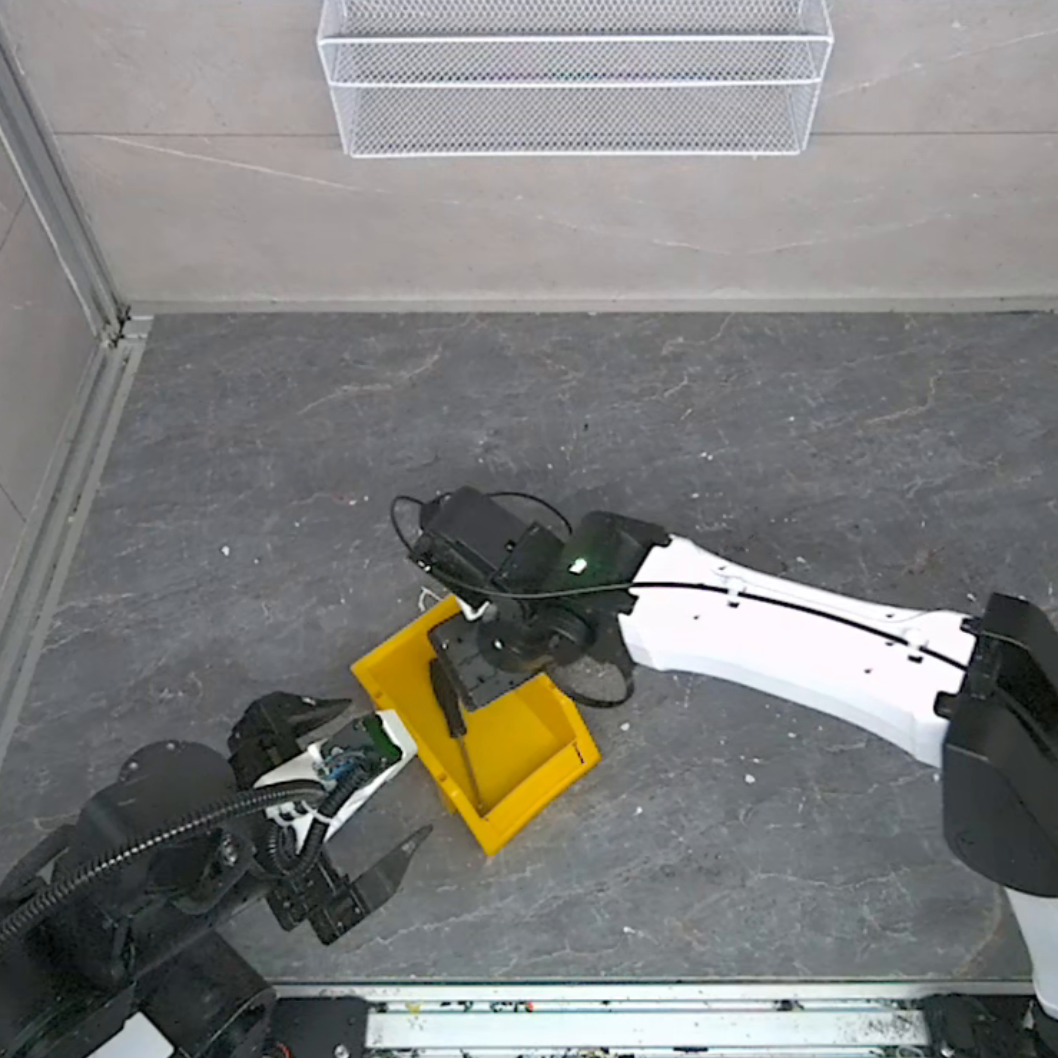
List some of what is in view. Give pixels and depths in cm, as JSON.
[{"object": "white wire mesh basket", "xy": [738, 52], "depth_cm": 92.5}]
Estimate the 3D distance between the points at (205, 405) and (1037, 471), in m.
0.89
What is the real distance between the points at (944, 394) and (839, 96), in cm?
34.8
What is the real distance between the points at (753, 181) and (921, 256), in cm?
24.2
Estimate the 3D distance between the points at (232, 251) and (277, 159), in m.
0.15
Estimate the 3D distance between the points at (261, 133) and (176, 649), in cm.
52.4
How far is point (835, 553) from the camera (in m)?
1.03
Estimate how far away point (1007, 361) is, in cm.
119.6
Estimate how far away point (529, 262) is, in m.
1.23
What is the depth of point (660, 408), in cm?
114.1
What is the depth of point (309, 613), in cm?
98.4
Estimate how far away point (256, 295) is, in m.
1.26
